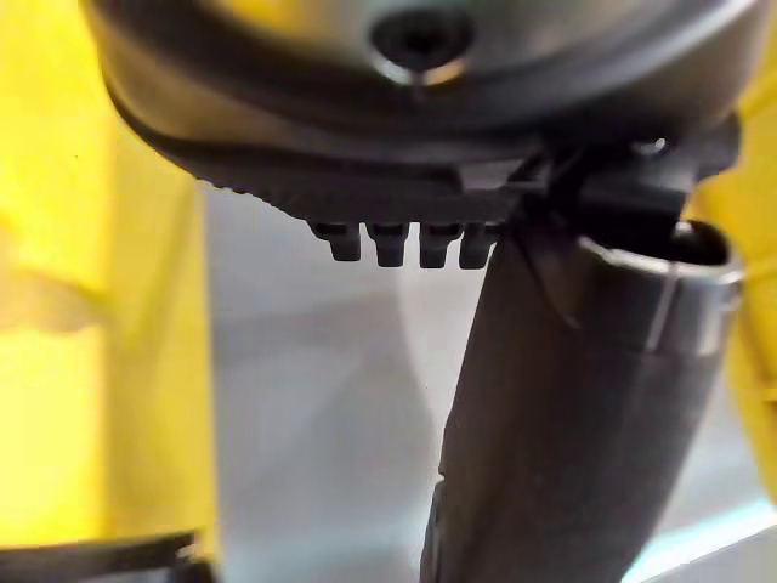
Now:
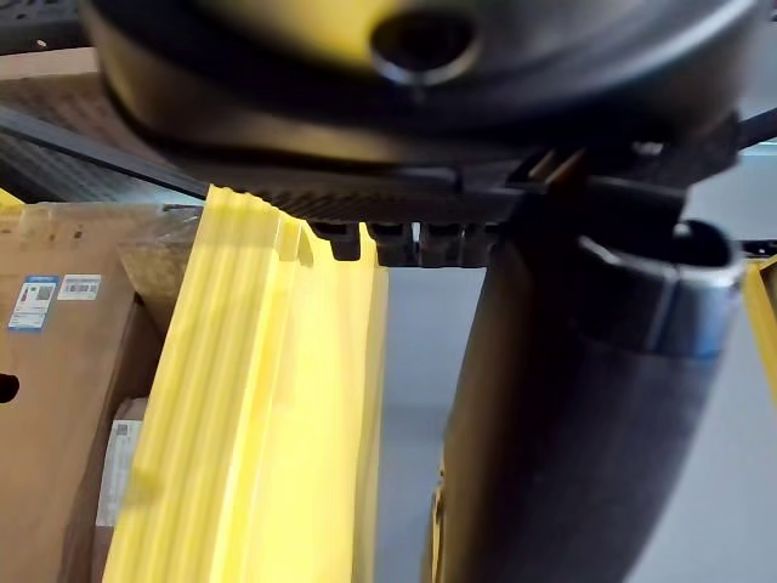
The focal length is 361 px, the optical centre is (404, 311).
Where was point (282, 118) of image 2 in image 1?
on the gripper
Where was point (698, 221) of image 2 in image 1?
on the gripper
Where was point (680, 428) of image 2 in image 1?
on the gripper
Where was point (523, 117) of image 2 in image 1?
on the gripper
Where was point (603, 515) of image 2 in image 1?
on the gripper
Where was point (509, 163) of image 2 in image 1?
on the gripper
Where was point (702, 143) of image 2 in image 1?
on the gripper
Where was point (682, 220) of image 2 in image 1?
on the gripper
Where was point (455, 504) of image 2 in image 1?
on the gripper
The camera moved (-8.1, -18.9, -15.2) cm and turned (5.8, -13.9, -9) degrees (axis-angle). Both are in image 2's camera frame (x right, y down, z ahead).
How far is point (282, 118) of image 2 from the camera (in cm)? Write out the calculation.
Same point in image 1: it moves with the camera, so can't triangulate
Depth: about 4.8 cm
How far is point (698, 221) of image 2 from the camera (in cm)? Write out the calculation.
Same point in image 1: it moves with the camera, so can't triangulate
Depth: about 5.0 cm
